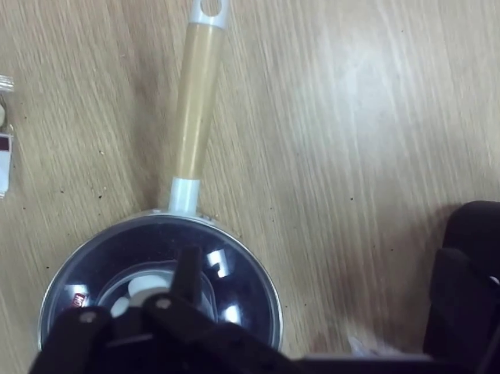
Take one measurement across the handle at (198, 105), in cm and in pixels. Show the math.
Real size ≈ 2.4 cm
Endpoints: (177, 102), (213, 108)
Size in the image = sqrt((213 - 177)^2 + (108 - 102)^2) = 36 px
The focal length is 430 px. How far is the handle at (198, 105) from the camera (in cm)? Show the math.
Depth = focal length * real size / size in the image = 430 * 2.4 / 36 = 28.7 cm
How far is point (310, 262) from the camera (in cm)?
39.0
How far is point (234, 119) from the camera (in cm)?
36.8
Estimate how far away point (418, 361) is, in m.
0.096
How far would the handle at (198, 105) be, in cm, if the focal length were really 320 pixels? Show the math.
Depth = focal length * real size / size in the image = 320 * 2.4 / 36 = 21.3 cm
